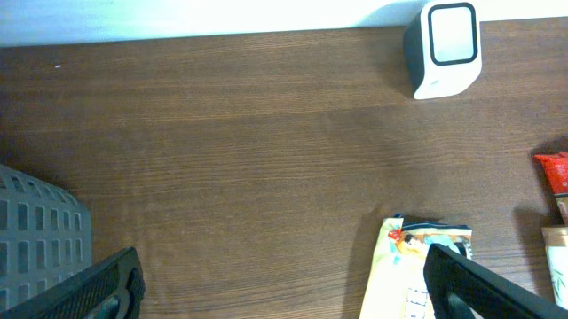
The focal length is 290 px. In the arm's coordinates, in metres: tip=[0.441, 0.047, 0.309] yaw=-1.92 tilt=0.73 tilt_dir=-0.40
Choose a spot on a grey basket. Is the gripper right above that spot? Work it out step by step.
Grey basket: at (36, 235)
Going straight down, the gripper lands at: (274, 245)
Gap right in the picture ≈ -0.240 m
Gap up in the picture ≈ 0.007 m
Picture right, in the arm's axes = (cos(yaw), sin(yaw)) = (cos(-1.92), sin(-1.92)) = (-0.342, -0.940)
Picture up, in the arm's axes = (-sin(yaw), cos(yaw)) = (0.940, -0.342)
Move = gap right · picture right + gap up · picture up = -0.240 · (-0.342, -0.940) + 0.007 · (0.940, -0.342) = (0.089, 0.223) m
Goal = tip + move = (0.441, 0.047) + (0.089, 0.223) = (0.530, 0.270) m
Distance to move = √(0.089² + 0.223²) = 0.240 m
Lined up (within 0.02 m)? 0.240 ≥ 0.02, so no
